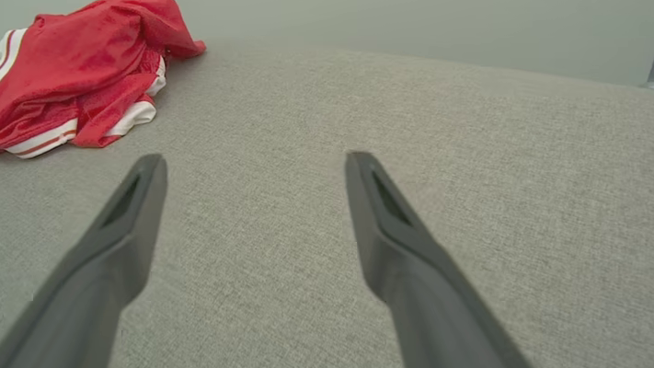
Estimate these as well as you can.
From the lens, the surface at (438,203) is about thirty centimetres away.
The surface at (235,210) is at a depth of thirty centimetres.
The surface at (510,245) lies at roughly twenty-seven centimetres from the camera.
In this photo, of the surface at (172,3) and the surface at (456,193), the more distant one is the surface at (172,3).
Relative to the camera, the surface at (381,333) sits at a depth of twenty-three centimetres.
The camera is separated from the surface at (578,178) by thirty-one centimetres.
